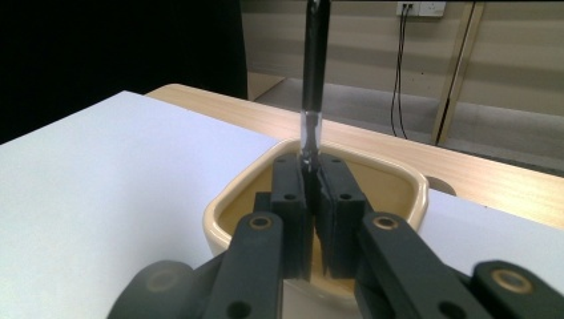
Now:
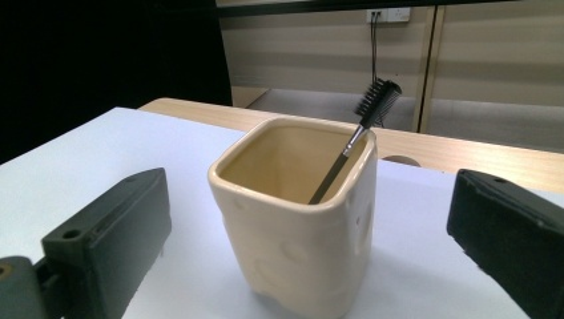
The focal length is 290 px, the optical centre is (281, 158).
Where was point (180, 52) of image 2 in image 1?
[197, 33]
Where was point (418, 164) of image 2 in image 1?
[454, 191]
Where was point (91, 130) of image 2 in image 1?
[94, 115]
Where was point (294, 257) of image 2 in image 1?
out of view
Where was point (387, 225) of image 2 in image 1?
hidden
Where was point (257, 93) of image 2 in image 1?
[273, 81]
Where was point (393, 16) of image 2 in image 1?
[425, 10]
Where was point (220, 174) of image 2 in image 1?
[218, 218]
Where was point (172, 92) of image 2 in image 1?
[184, 77]
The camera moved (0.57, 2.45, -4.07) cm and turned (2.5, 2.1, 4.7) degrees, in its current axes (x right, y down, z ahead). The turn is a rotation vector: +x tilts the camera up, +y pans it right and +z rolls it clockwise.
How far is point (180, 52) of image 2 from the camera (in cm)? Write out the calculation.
Match in image 1: (197, 33)
Lens distortion: small
With the camera's turn undone = (197, 33) rotated by (-2.5, -2.1, -4.7) degrees = (177, 54)
Disparity in x = 177 - 180 = -3 px, too small to triangulate
Estimated depth ≈ 132.2 cm
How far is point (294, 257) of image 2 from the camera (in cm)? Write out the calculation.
Match in image 1: out of view, so can't triangulate
Estimated depth ≈ 15.1 cm
